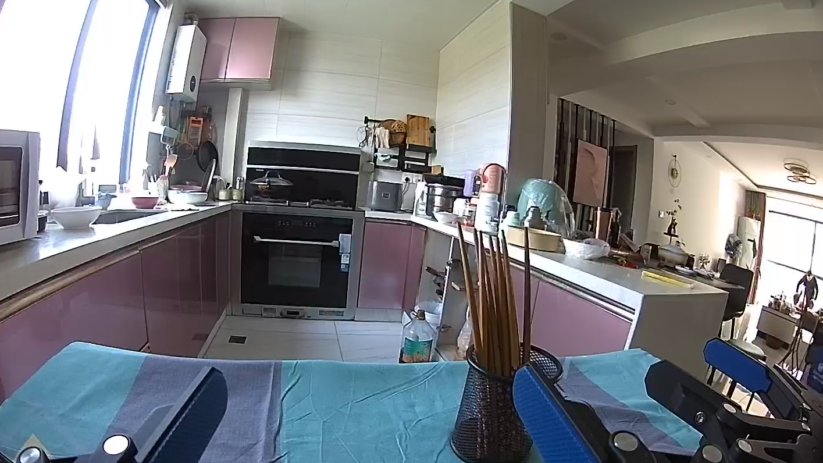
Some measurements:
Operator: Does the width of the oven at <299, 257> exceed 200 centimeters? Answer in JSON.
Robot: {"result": false}
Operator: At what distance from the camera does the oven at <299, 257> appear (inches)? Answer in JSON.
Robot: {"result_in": 92.8}
